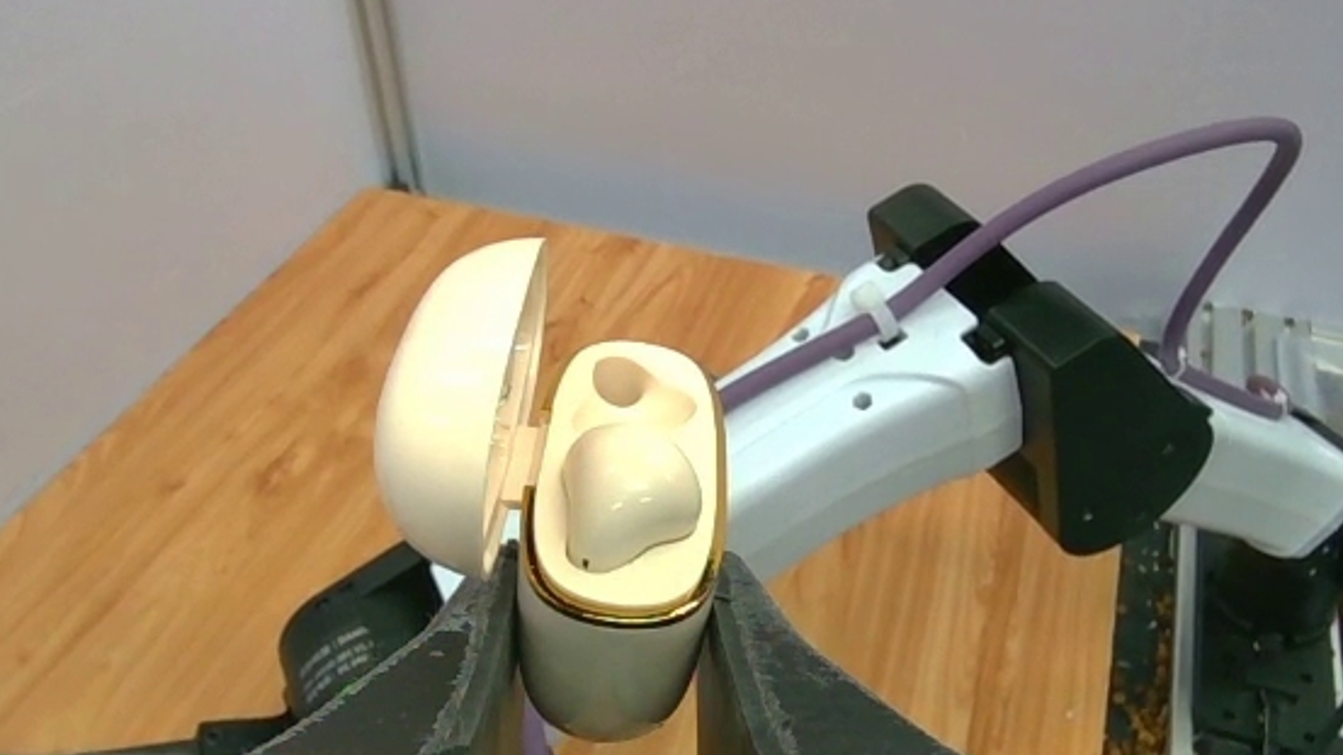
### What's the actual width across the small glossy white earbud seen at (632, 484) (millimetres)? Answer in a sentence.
The real-world width of the small glossy white earbud seen at (632, 484) is close to 14 millimetres.

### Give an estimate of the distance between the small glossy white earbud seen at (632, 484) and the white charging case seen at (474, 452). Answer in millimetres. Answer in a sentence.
A straight line from the small glossy white earbud seen at (632, 484) to the white charging case seen at (474, 452) would be 17 millimetres long.

